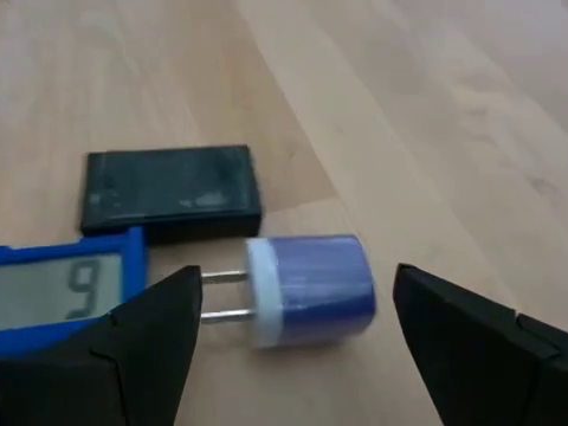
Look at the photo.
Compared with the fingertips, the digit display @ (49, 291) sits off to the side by 2.9 inches left.
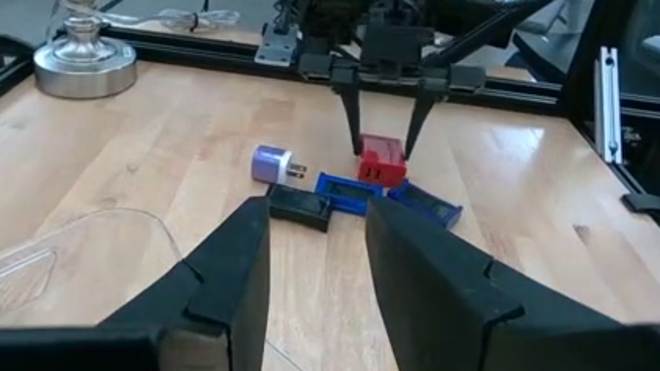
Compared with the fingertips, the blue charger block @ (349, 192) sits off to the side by 2.5 inches right.
